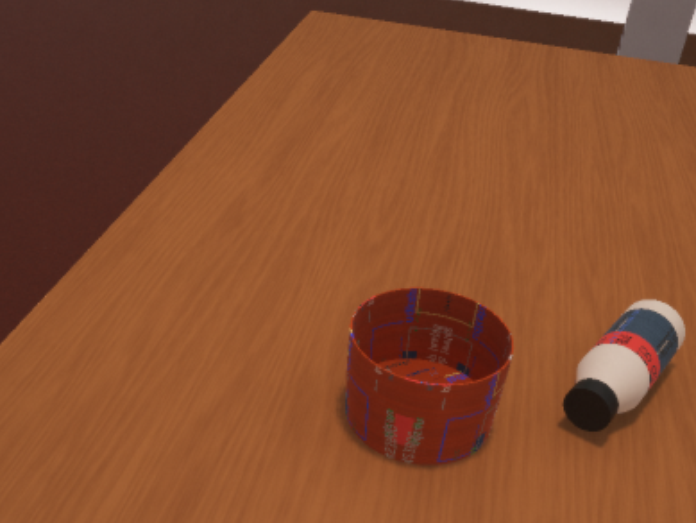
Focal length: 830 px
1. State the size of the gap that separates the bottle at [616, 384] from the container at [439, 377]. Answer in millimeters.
40
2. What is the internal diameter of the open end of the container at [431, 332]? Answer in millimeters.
93
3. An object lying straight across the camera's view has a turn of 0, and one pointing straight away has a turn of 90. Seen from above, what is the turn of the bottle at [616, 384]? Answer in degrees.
53
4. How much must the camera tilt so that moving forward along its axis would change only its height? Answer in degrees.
59
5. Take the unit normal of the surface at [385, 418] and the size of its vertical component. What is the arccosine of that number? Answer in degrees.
88
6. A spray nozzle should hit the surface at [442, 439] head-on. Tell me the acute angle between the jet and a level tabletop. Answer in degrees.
3
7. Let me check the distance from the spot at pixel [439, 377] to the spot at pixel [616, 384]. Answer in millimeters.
109
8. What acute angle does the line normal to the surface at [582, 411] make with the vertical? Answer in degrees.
90
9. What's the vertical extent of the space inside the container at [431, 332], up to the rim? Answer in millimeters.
54
